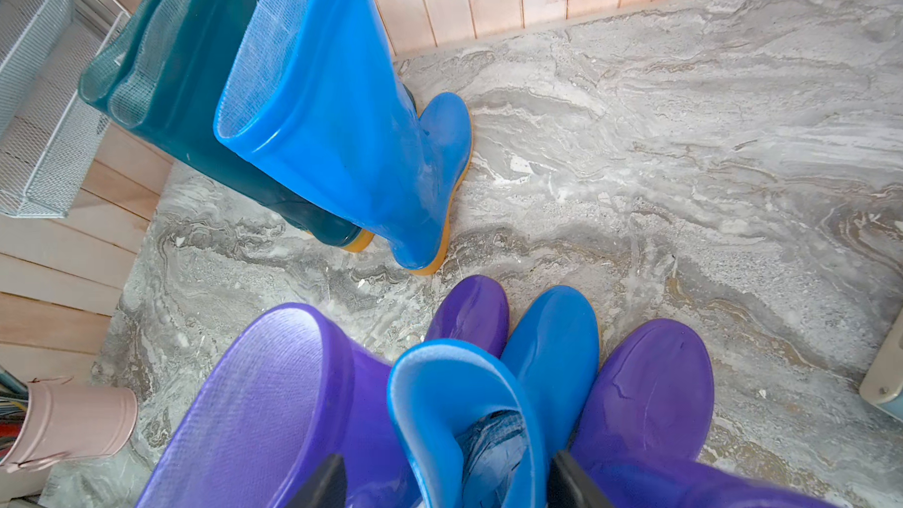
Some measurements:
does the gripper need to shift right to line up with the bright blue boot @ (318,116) no
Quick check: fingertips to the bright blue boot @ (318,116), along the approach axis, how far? 15.6 centimeters
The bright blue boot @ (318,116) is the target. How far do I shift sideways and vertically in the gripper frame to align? 8.0 centimeters to the left / 8.2 centimeters up
